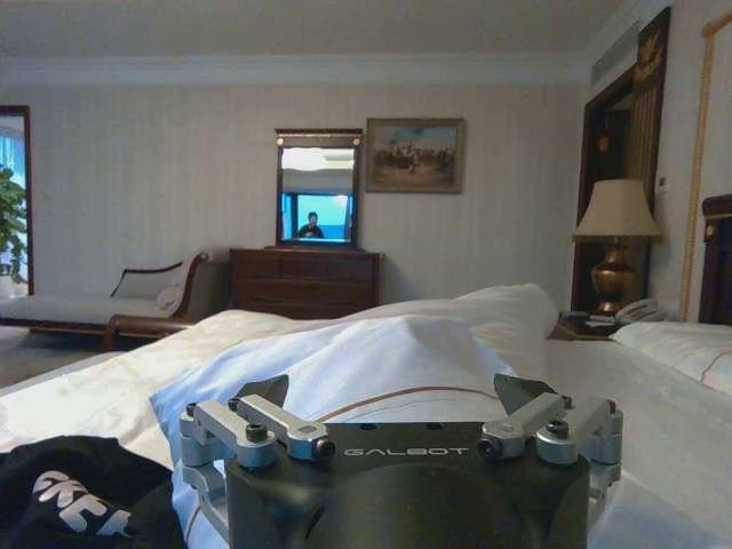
The shirt seen at (69,503) has a depth from the camera of 0.45m.
Between pixel (61,79) and pixel (673,205), the more distant from the lens is pixel (61,79).
Seen from the camera, pixel (243,303) lies at a depth of 3.38m.
The camera sees pixel (588,137) at a depth of 3.37m.
